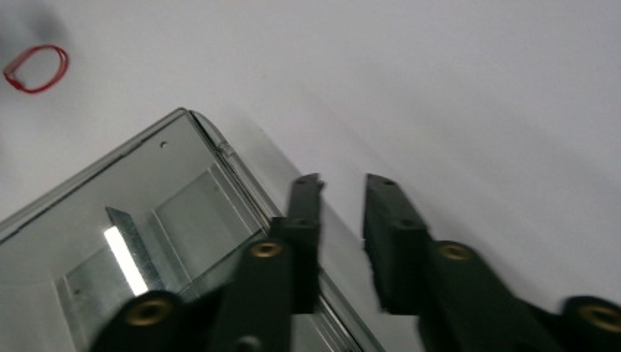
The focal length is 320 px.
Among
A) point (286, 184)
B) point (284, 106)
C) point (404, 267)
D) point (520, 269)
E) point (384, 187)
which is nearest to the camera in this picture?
point (404, 267)

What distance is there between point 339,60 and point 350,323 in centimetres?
15.0

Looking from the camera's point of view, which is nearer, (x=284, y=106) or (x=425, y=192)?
(x=425, y=192)

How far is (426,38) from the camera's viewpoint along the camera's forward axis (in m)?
0.197

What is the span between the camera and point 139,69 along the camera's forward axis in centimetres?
22.7

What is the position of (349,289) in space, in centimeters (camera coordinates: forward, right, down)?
(14.7, 1.8, 5.3)

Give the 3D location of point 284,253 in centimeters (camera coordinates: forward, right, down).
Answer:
(7.0, -0.6, 1.7)

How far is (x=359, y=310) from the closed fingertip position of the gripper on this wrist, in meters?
0.064

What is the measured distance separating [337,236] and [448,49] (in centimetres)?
13.2

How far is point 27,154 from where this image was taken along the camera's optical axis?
0.214m

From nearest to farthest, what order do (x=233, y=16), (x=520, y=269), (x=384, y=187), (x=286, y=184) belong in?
(x=384, y=187)
(x=520, y=269)
(x=286, y=184)
(x=233, y=16)

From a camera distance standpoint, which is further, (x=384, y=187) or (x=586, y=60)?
(x=586, y=60)

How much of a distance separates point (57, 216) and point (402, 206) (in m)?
0.200

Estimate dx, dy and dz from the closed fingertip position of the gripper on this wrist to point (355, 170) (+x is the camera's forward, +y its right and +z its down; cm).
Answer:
(5.8, 1.5, -0.9)

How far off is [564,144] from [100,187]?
25.7 cm

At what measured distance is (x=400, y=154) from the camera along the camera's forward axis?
170 millimetres

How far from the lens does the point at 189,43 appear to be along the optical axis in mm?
229

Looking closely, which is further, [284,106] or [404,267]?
[284,106]

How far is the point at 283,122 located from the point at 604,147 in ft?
0.538

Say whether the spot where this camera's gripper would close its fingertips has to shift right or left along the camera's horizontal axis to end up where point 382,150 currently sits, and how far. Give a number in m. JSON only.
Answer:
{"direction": "right", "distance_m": 0.031}

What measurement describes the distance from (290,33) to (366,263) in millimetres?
158

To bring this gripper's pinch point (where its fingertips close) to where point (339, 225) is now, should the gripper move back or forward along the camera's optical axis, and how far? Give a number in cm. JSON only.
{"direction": "forward", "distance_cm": 4.8}

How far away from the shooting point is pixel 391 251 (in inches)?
2.95

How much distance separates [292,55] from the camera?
20.8 cm

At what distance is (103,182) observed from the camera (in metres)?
0.192

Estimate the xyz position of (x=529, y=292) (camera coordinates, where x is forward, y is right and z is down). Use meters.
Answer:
(0.136, 0.094, 0.050)

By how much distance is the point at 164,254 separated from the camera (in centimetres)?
16.8
